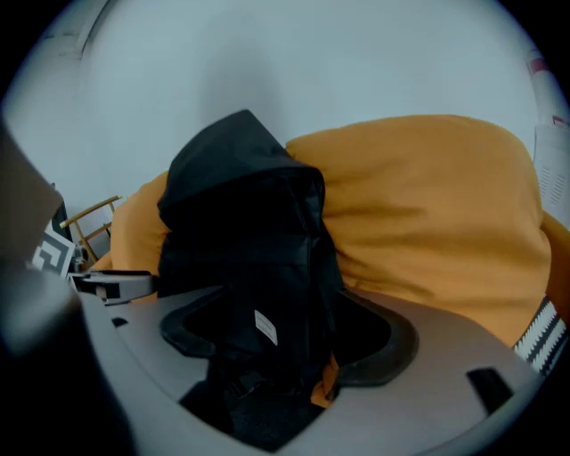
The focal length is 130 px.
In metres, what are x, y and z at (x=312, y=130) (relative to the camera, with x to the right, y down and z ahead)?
(0.052, -0.184, 0.229)

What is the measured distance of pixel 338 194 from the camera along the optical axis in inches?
5.37

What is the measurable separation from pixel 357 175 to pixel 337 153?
0.118 feet

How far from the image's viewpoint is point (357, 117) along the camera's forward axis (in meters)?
0.198

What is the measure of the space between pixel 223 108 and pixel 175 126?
0.595ft

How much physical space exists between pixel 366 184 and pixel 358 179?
10 mm

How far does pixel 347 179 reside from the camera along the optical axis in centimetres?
13.1

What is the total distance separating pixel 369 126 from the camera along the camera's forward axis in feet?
0.419

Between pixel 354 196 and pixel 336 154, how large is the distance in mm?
54

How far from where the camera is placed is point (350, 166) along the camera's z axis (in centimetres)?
12.8

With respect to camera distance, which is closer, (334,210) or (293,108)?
(334,210)

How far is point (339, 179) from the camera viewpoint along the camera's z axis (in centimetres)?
13.6

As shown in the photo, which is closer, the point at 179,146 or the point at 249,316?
the point at 249,316

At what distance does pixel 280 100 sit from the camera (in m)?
0.210

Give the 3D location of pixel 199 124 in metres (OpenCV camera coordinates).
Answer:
(-0.217, -0.253, 0.257)

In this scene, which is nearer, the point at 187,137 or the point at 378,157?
the point at 378,157

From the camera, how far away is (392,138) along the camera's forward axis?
110 millimetres

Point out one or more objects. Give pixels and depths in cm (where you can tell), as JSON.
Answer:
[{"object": "small white label", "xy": [264, 328], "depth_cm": 11.7}, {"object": "backpack", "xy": [240, 223]}]
